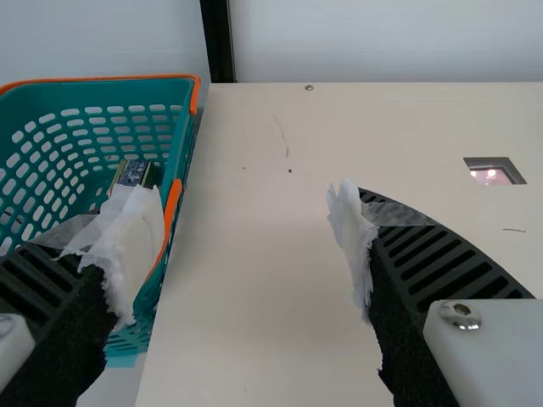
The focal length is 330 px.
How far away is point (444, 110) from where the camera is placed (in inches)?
20.32

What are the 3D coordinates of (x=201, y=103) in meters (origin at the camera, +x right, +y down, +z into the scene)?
(-0.136, -0.182, 0.638)

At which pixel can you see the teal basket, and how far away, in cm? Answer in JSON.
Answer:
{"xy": [85, 91], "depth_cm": 50.6}

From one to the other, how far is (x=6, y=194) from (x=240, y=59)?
41.8 centimetres

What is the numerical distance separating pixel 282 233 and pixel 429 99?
36.3 cm

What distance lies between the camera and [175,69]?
1.998 ft

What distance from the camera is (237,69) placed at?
2.009ft

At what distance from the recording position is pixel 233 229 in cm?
36.4

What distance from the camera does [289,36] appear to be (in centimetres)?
57.1

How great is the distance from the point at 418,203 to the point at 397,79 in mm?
328

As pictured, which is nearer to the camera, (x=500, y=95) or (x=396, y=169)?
(x=396, y=169)

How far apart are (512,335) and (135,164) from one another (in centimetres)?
57.9

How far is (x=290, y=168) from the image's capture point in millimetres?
430

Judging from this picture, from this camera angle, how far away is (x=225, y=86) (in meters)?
0.562

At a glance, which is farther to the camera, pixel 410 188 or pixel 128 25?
pixel 128 25

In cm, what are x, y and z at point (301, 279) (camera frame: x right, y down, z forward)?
(2.9, 8.0, 32.6)

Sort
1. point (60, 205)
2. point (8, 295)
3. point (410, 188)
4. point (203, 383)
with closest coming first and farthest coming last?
point (8, 295) < point (203, 383) < point (410, 188) < point (60, 205)

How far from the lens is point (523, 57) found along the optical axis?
1.916 ft
